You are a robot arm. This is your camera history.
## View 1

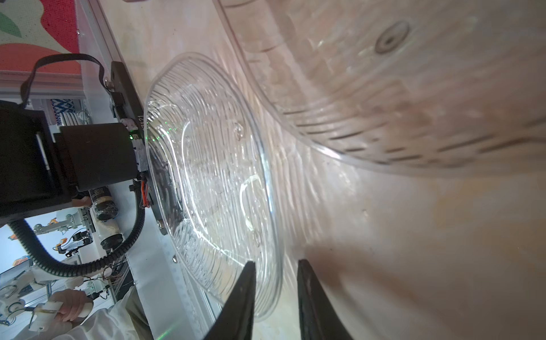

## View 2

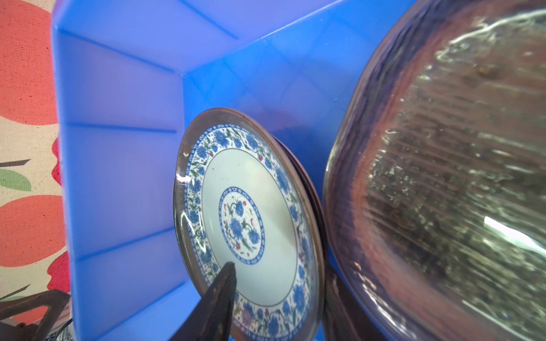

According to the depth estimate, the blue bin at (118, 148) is 166 millimeters from the camera.
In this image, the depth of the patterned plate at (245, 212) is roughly 134 millimeters.
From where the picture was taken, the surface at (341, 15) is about 114 millimeters away.
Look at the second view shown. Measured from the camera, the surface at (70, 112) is 141 millimeters away.
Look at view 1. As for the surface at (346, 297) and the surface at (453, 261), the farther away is the surface at (346, 297).
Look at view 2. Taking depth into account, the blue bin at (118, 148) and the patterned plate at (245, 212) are 128 millimeters apart.
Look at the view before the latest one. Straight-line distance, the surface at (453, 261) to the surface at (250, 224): 99 millimeters.
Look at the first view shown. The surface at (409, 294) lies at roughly 71 millimeters from the camera.
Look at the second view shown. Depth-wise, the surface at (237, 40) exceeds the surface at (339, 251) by 56 millimeters.
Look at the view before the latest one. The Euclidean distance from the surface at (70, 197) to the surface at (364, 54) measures 248 millimeters.
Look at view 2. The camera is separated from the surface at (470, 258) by 75 millimeters.
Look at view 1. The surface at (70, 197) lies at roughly 172 millimeters from the camera.
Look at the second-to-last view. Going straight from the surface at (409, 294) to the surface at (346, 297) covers 28 millimeters.
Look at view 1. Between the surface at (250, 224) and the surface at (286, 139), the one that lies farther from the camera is the surface at (250, 224).
